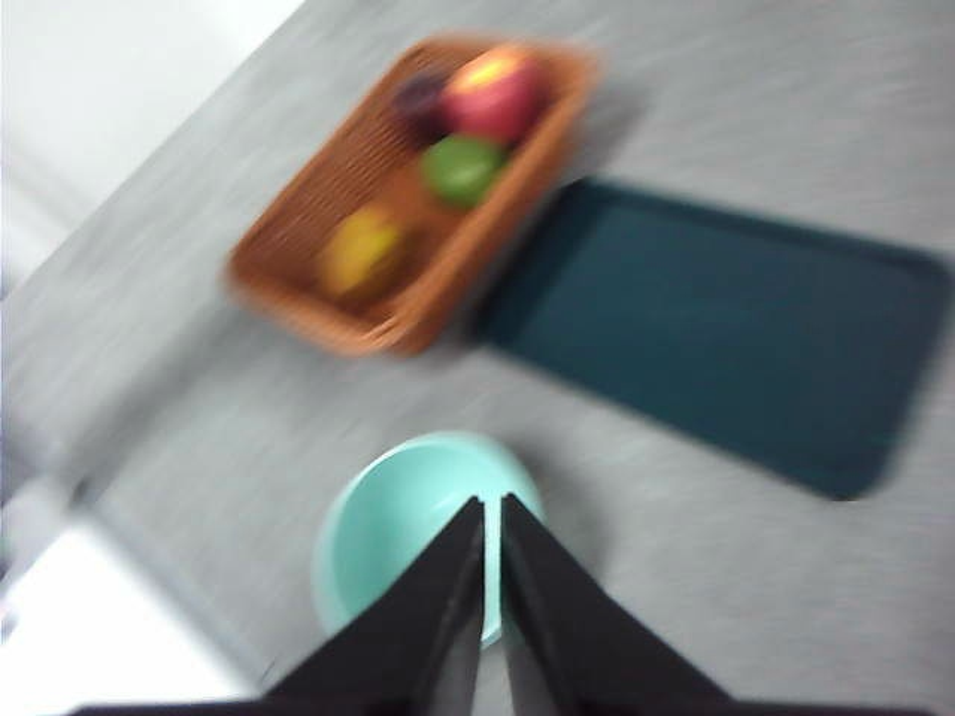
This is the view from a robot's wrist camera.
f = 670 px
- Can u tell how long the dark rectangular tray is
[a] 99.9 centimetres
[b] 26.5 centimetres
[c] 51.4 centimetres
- [b]
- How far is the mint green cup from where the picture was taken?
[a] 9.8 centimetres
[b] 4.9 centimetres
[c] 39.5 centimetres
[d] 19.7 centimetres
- [c]
